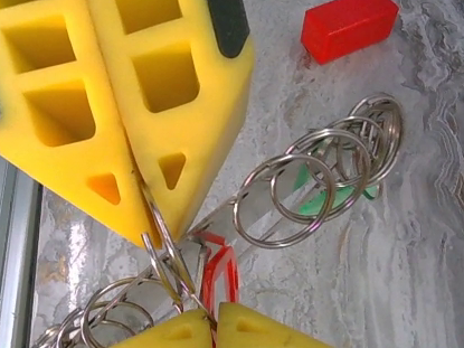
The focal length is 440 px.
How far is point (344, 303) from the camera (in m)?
0.24
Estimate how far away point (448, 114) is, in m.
0.29
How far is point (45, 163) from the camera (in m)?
0.07
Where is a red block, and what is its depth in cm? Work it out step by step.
Location: (354, 21)
Edge pixels: (302, 42), (395, 5)
Size in pixels = √((395 - 302)² + (42 - 5)²) = 100 px
True size ≈ 6.8 cm
Depth = focal length × true size / size in pixels = 440 × 6.8 / 100 = 29.9 cm
